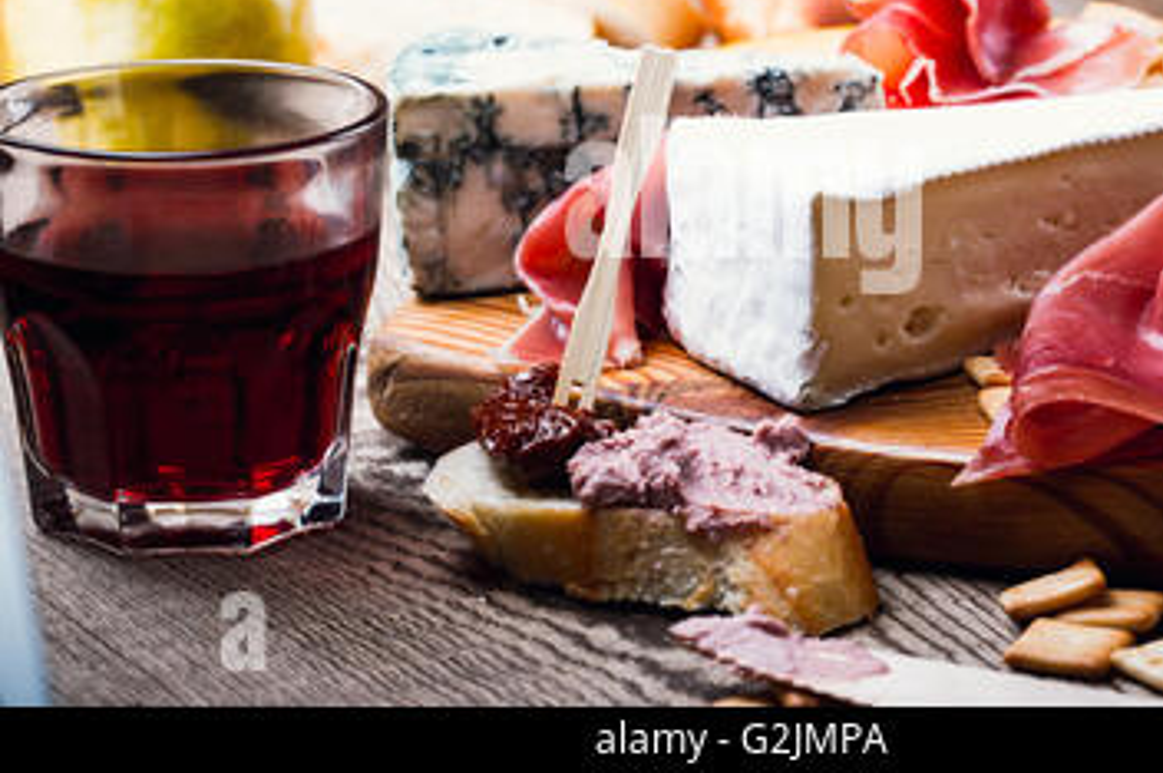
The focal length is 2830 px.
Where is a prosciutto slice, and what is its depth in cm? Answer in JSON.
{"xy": [982, 34], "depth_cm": 61.7}
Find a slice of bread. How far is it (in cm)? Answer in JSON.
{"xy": [659, 550], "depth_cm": 43.2}
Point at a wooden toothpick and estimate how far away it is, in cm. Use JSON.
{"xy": [616, 226], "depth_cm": 45.9}
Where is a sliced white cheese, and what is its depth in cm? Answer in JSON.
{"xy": [953, 209], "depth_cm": 47.8}
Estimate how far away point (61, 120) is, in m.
0.457
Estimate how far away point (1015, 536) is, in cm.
44.3
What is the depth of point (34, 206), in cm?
42.8
